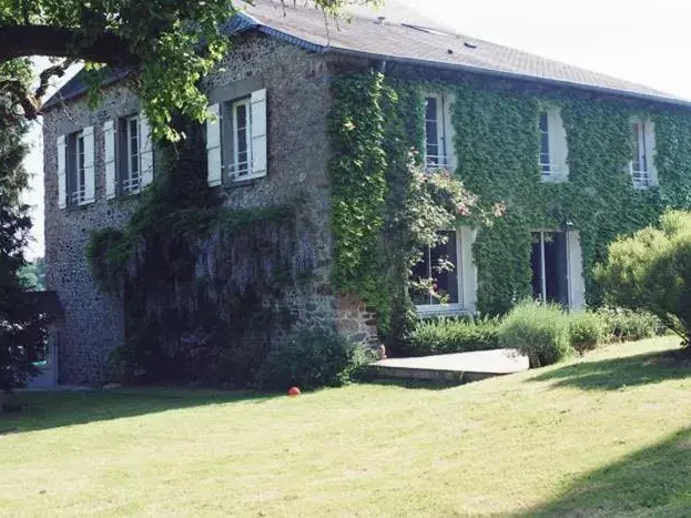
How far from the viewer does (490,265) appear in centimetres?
1678

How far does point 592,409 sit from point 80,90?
52.9ft

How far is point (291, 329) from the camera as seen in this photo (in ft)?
51.0

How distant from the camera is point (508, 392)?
9.59 meters

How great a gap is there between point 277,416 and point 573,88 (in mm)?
10141

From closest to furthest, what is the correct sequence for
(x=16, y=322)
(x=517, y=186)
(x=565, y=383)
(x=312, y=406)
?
(x=565, y=383)
(x=312, y=406)
(x=16, y=322)
(x=517, y=186)

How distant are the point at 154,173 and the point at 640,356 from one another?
11.0 meters

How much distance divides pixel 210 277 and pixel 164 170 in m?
2.98

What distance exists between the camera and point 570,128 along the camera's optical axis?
1834 centimetres

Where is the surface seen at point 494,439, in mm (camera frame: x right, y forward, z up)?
(1175, 7478, -1429)

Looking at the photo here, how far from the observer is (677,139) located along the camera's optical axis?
20.2 m

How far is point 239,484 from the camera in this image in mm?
6956

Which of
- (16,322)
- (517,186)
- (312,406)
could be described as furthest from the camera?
(517,186)

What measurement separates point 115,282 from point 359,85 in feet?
20.5

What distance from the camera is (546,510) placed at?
17.8 feet

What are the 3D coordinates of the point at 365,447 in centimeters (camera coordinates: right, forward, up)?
(17, 804, -161)

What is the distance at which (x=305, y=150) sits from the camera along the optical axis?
1525 cm

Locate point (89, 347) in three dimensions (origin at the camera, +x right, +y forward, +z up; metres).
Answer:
(-5.70, 20.89, -1.97)

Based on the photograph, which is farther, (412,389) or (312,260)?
(312,260)

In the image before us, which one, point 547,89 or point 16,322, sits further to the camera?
point 547,89

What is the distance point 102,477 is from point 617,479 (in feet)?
13.5

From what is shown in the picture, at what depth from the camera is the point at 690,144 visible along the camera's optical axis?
2051 cm
